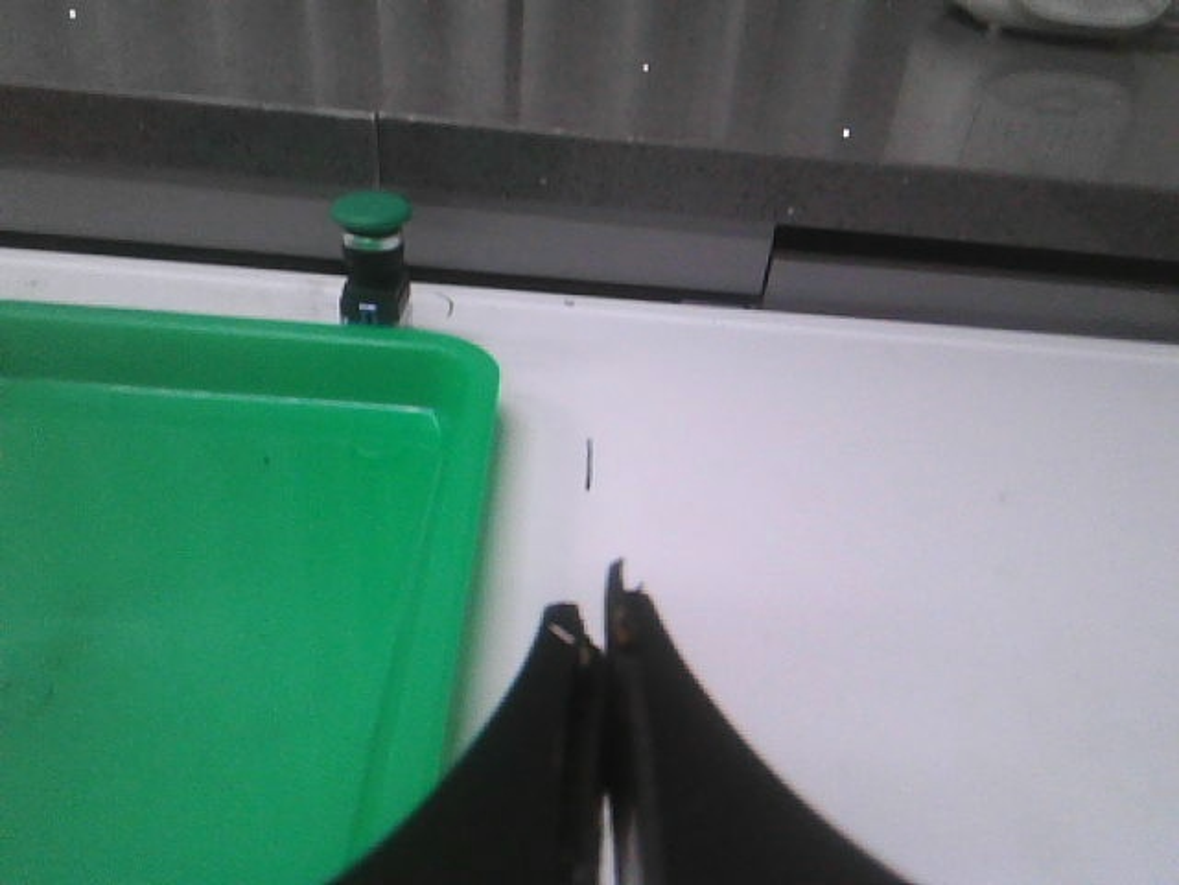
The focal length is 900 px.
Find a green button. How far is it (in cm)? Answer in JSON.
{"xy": [371, 212], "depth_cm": 42.1}
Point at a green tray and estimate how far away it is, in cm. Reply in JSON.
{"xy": [244, 498], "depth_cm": 35.9}
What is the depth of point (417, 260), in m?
0.541
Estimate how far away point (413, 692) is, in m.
0.260
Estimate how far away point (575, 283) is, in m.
0.561
